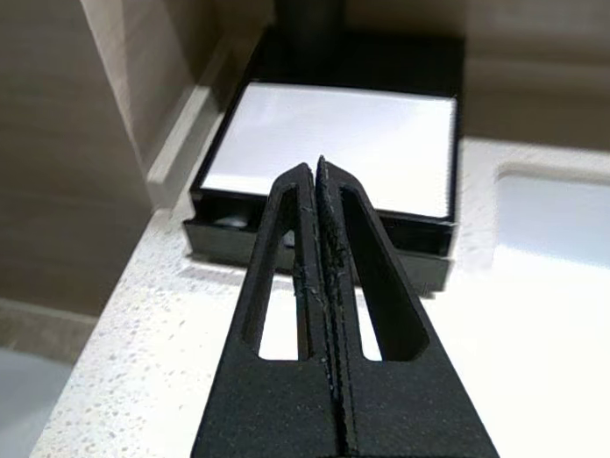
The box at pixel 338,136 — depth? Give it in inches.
About 20.5in
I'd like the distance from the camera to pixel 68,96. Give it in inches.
About 18.9in
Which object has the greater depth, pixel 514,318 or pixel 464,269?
Pixel 514,318
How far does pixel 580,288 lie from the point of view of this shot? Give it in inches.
About 24.3in
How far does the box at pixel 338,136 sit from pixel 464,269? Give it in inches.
About 6.3in
